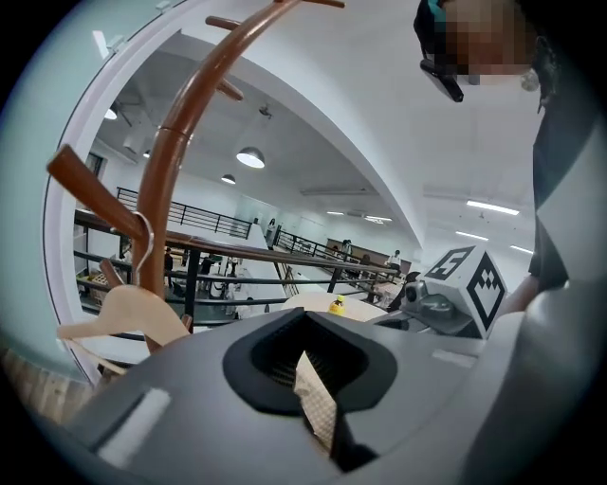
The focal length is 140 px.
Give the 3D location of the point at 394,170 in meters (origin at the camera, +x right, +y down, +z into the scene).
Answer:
(1.527, -1.161, 2.016)

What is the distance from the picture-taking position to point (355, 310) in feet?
3.332

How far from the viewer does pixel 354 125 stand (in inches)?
48.11

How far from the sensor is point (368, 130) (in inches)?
55.47

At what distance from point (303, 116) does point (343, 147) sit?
1.759ft

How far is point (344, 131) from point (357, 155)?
1.172 ft

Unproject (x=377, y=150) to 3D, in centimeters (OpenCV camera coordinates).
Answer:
(99.9, -118.8, 159.0)

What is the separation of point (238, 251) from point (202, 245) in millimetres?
271

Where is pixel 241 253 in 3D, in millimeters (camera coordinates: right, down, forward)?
(-453, 106, 999)

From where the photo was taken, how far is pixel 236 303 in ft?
3.422

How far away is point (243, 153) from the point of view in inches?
83.77

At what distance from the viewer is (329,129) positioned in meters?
1.118

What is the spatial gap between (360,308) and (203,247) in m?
1.232

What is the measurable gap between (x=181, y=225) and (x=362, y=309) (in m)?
7.282

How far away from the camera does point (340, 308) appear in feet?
1.963

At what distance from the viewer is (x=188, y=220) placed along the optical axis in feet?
17.692

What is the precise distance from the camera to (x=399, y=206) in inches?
93.73
